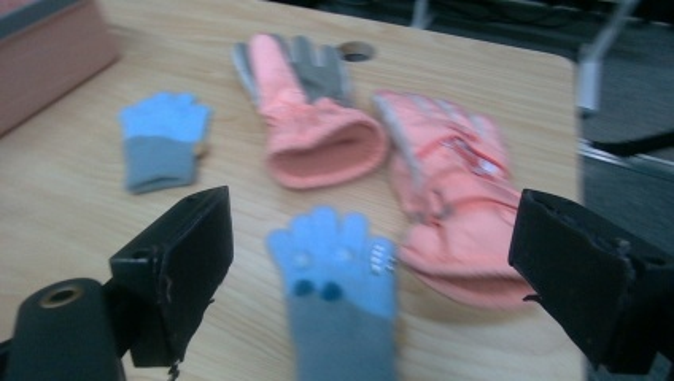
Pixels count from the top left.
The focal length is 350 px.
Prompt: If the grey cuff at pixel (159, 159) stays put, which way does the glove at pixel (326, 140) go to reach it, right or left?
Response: left

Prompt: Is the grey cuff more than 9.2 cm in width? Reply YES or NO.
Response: NO

